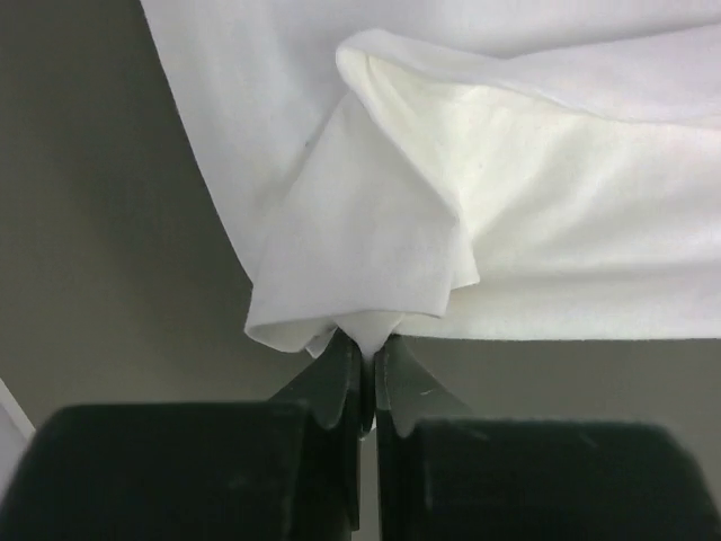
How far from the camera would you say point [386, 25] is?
11.1 cm
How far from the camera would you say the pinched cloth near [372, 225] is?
12.1 cm
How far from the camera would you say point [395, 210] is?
12.1 cm
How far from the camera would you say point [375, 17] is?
11.0 cm
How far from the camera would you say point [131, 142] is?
12.9 cm
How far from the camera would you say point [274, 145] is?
12.4 cm
